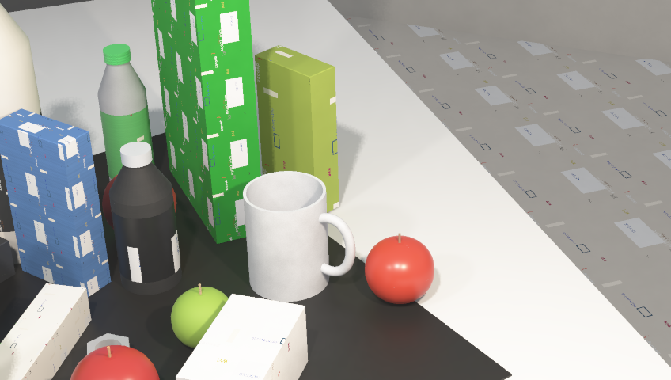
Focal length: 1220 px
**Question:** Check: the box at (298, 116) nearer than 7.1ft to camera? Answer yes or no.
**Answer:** yes

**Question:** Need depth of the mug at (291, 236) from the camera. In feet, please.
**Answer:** 3.9ft

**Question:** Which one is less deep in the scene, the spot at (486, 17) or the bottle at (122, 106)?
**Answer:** the bottle at (122, 106)

